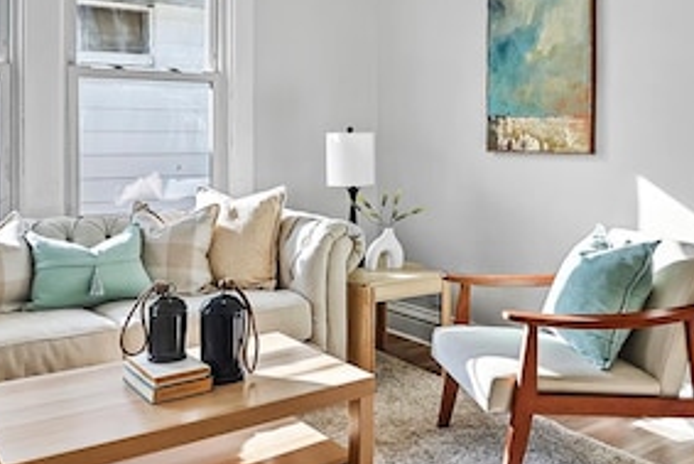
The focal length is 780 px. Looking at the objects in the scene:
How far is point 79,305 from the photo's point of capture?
324cm

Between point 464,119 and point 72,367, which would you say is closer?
point 72,367

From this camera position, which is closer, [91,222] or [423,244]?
[91,222]

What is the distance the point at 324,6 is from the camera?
15.0 feet

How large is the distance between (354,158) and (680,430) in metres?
1.98

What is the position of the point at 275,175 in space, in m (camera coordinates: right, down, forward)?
(-0.40, -0.33, 4.51)

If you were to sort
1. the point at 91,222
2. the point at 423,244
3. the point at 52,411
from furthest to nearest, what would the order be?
the point at 423,244 → the point at 91,222 → the point at 52,411

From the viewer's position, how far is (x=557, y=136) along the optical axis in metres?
3.63

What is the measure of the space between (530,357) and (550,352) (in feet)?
0.85

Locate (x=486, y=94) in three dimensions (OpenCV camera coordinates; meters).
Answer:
(0.74, -0.73, 4.02)

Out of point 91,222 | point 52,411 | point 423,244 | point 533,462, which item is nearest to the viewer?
point 52,411

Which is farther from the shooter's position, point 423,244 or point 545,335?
point 423,244

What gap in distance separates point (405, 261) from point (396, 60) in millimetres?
1210

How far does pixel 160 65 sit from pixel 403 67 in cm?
140

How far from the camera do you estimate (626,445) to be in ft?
9.81

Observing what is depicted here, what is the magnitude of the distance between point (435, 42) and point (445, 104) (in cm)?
36

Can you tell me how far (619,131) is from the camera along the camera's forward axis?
133 inches

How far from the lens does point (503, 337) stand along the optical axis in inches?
117

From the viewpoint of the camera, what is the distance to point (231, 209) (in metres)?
3.74

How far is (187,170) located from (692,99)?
2.58m

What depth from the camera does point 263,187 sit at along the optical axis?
4479 millimetres

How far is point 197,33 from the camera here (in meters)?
4.27

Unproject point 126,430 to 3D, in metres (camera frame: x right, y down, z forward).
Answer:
(-0.54, 0.48, 2.00)
